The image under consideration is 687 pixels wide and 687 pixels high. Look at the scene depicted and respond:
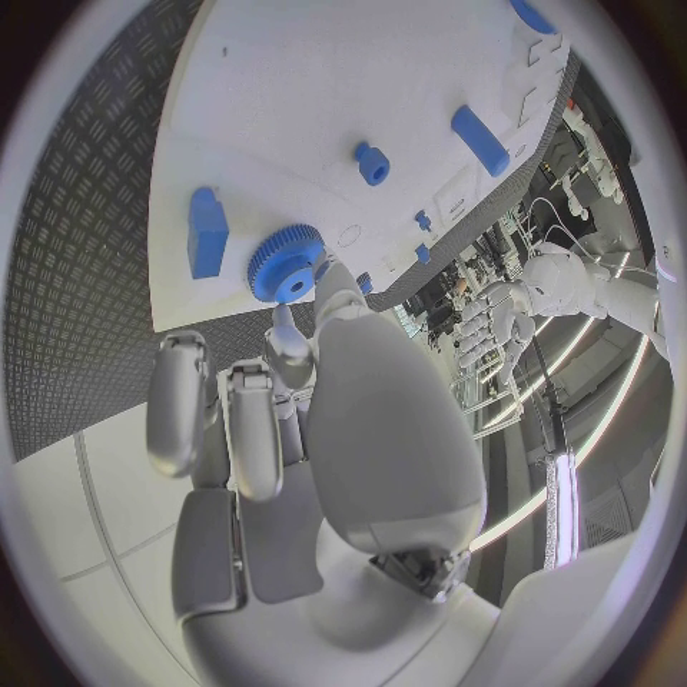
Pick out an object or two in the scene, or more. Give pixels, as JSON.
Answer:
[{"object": "board", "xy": [285, 100]}]

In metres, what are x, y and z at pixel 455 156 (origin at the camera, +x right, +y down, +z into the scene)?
(0.108, -0.137, 0.126)

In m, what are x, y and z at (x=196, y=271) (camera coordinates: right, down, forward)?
(-0.057, -0.023, 0.064)

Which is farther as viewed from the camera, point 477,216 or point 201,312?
point 477,216

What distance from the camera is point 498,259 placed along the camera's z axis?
63.4 centimetres

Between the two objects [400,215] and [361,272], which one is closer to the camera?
[400,215]

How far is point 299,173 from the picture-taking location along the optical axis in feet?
0.28

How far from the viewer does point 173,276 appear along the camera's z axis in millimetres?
82

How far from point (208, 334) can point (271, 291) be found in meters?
0.09

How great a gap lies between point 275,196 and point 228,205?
25 millimetres

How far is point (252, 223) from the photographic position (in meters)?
0.09

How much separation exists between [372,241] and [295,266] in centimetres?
11.0

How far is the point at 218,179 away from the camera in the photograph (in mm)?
60

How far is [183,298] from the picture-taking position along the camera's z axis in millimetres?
100

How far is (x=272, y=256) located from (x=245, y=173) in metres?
0.05

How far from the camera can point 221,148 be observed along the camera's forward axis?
0.05 m

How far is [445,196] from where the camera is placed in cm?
18.2

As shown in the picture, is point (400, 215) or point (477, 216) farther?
point (477, 216)
